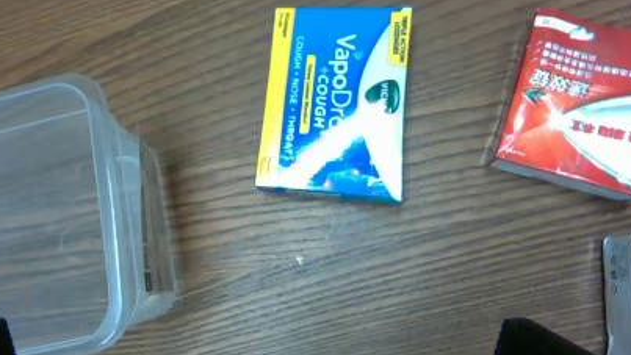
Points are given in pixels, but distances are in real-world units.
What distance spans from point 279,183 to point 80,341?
0.427ft

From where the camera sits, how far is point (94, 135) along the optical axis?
0.776 feet

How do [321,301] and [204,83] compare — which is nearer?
[321,301]

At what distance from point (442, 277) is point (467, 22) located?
0.508 feet

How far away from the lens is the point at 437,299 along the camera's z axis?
11.58 inches

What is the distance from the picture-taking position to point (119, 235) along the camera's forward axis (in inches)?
8.57

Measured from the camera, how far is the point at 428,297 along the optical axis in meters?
0.29

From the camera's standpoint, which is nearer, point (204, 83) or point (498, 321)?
point (498, 321)

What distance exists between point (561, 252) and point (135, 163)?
9.26 inches

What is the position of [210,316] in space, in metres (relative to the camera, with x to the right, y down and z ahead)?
(-0.064, 0.084, 0.303)

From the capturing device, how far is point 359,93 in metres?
0.29

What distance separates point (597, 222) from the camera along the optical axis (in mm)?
294

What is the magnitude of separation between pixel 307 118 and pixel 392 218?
0.08 metres

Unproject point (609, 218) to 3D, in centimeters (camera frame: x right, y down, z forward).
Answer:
(15.5, 2.1, 29.4)

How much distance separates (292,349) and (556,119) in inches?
7.43

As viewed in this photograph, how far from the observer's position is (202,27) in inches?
13.42

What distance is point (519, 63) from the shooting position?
0.948ft

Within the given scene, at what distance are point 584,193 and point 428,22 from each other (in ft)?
0.43

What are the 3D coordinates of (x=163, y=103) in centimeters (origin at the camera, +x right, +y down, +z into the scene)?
(-10.3, -5.0, 33.3)

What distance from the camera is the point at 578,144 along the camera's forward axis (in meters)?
0.28
